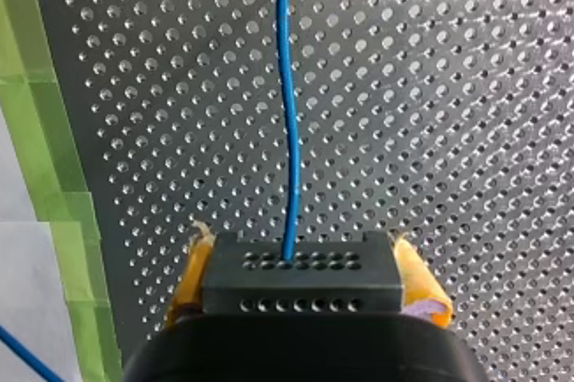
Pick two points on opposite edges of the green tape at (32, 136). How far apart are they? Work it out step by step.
True size ~ 4.8 cm
Edge pixels: (23, 175), (77, 160)
Size in the image = sqrt((77 - 23)**2 + (175 - 160)**2) = 56 px
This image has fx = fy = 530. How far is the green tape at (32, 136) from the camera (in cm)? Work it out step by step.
Depth = focal length * true size / size in the image = 530 * 4.8 / 56 = 45.4 cm
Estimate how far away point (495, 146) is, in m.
0.43
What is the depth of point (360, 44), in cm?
39.9
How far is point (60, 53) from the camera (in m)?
0.40
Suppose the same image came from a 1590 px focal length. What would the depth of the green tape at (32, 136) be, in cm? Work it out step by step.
Depth = focal length * true size / size in the image = 1590 * 4.8 / 56 = 136.3 cm
